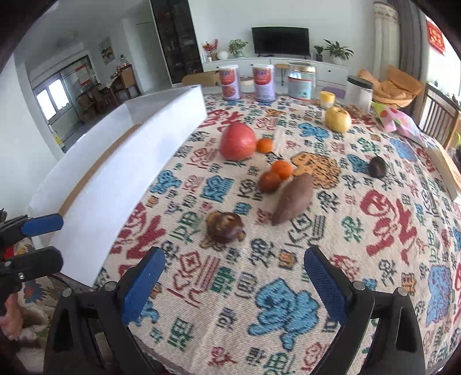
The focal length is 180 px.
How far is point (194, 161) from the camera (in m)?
0.326
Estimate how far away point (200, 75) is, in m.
2.298
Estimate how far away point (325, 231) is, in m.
0.201
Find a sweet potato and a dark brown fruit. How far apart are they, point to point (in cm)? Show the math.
Sweet potato: pixel (294, 198), depth ≈ 20.4 cm
Dark brown fruit: pixel (224, 226), depth ≈ 20.4 cm
Gap across the image ≈ 8.9 cm
Depth gap = 20.4 − 20.4 = 0.0 cm
Total distance = √(gap across the image² + depth gap²) = √(8.9² + 0.0²) = 8.9 cm
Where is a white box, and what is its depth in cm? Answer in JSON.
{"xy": [124, 161], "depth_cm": 23.2}
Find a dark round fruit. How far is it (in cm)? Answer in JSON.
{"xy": [377, 167], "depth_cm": 22.9}
